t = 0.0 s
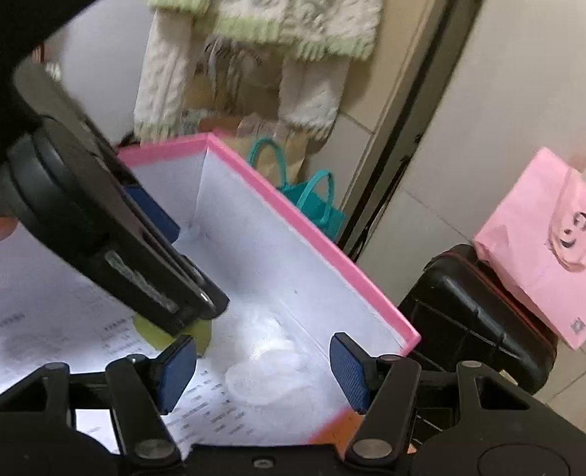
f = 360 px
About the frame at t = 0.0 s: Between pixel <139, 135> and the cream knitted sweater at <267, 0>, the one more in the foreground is the cream knitted sweater at <267, 0>.
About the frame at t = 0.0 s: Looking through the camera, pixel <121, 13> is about 104 cm away.
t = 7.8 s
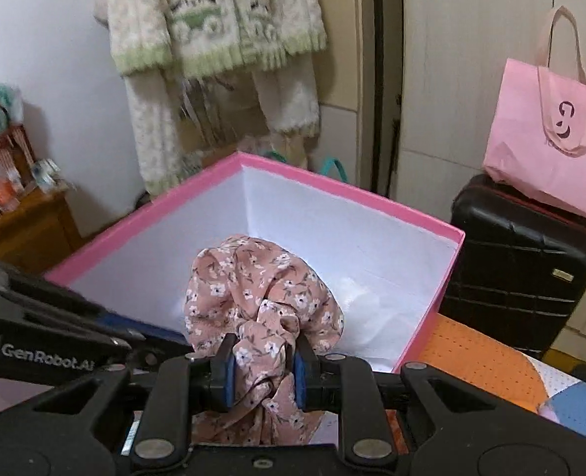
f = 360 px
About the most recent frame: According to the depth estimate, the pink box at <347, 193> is 27 cm from the camera.
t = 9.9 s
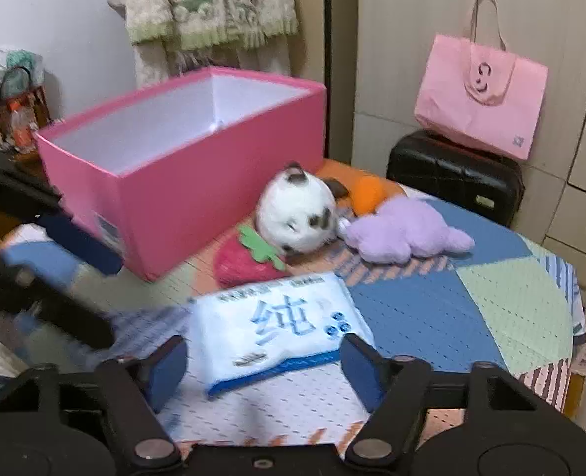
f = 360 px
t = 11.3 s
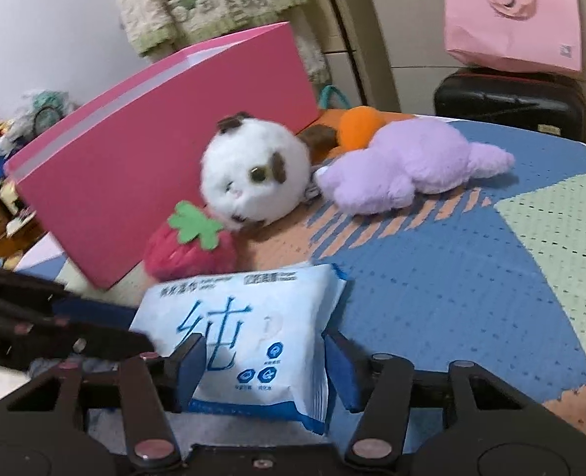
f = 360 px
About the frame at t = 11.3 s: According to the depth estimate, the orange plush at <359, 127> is 27 cm from the camera.
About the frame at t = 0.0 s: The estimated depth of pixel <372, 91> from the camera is 100 cm.
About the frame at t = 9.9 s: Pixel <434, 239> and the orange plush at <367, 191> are 9 cm apart.
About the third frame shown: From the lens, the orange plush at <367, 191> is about 38 cm away.
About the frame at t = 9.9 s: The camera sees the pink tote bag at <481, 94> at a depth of 78 cm.
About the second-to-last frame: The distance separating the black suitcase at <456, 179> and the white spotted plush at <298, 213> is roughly 67 cm.
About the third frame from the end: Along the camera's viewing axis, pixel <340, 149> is 120 cm out.
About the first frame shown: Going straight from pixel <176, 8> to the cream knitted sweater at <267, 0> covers 20 cm.
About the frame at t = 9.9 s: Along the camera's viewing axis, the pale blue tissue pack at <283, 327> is 25 cm out.
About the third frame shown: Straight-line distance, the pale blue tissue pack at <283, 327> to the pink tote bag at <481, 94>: 83 cm.
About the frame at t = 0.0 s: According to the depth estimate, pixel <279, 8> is 70 cm from the camera.
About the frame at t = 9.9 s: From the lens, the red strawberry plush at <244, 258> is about 29 cm away.
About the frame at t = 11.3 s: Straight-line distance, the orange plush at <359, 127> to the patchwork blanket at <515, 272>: 16 cm.
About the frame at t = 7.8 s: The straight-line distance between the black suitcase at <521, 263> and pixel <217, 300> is 73 cm.
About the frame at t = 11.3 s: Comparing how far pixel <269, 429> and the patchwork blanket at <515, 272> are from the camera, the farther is the patchwork blanket at <515, 272>.
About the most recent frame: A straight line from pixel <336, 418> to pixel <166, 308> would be 11 cm long.
